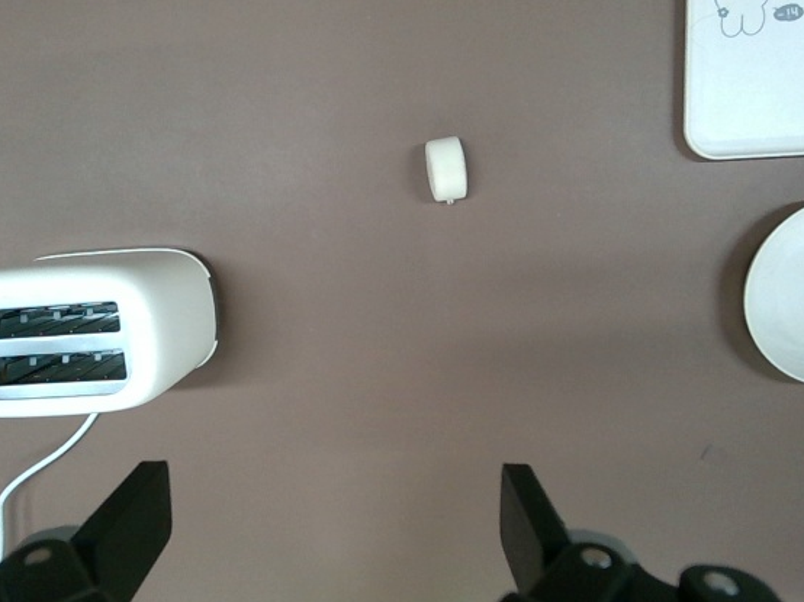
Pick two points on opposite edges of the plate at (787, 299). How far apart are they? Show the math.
Real size ≈ 16.2 cm
Edge pixels: (787, 219), (787, 373)
Apparent size = 373 − 219 = 154 px
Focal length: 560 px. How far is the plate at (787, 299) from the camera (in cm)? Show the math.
Distance = focal length × real size ÷ apparent size = 560 × 16.2 ÷ 154 = 58.9 cm
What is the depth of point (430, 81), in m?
0.580
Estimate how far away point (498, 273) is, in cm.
60.4
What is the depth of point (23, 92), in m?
0.598
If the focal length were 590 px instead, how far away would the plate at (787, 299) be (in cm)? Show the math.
Distance = focal length × real size ÷ apparent size = 590 × 16.2 ÷ 154 = 62.1 cm
